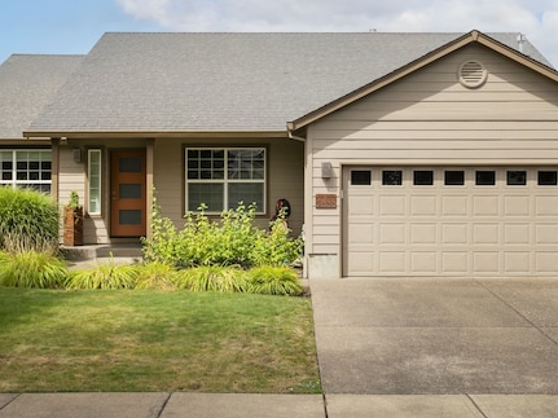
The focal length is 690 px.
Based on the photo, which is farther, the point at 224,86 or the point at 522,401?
the point at 224,86

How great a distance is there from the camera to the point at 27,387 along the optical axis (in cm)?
634

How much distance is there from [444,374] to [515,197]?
7.08m

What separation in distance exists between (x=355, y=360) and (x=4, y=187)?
11.7 metres

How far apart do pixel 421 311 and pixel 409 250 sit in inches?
126

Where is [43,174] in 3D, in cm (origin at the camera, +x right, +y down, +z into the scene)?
(-610, -91, 1798)

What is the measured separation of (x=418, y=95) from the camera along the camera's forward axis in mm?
12895

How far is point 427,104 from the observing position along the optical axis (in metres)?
12.9

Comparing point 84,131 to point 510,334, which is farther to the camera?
point 84,131

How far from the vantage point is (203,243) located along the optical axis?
42.5 feet

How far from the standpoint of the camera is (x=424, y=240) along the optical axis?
13.0 metres

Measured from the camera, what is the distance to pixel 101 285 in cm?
1190

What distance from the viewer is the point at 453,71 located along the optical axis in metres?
12.9

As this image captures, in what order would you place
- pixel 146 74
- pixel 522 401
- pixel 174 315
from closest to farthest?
pixel 522 401
pixel 174 315
pixel 146 74

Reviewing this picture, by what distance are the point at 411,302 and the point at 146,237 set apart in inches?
312

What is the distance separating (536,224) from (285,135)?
5940 mm

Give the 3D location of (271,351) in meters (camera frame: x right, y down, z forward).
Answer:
(-0.08, 1.56, 7.66)

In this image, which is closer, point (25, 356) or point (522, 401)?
point (522, 401)

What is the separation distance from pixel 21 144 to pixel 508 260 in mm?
12196

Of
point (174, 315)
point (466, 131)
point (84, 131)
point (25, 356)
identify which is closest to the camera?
point (25, 356)

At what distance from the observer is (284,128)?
625 inches

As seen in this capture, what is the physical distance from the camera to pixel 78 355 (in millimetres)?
7485

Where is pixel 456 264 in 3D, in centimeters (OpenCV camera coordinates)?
(333, 104, 1303)
